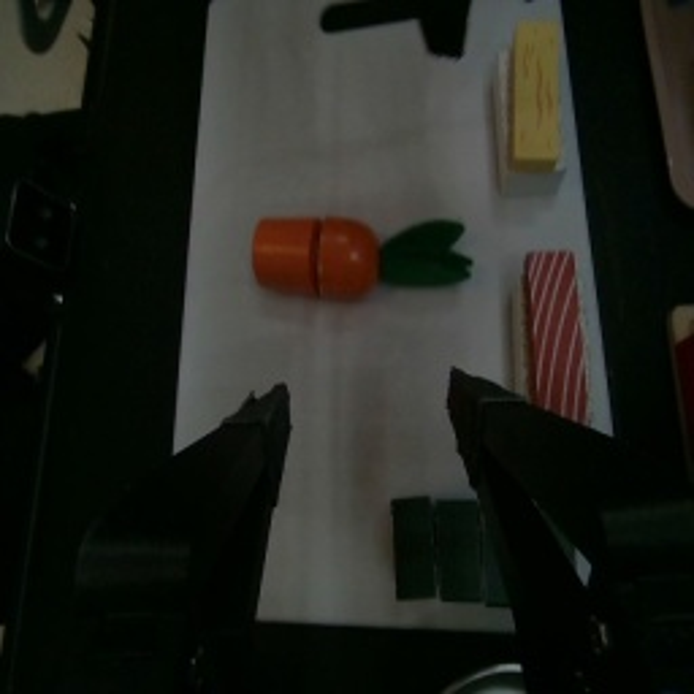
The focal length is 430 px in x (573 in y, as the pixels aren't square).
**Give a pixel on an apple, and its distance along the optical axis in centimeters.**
not visible

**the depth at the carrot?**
26.8 cm

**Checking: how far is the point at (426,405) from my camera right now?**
26.7 cm

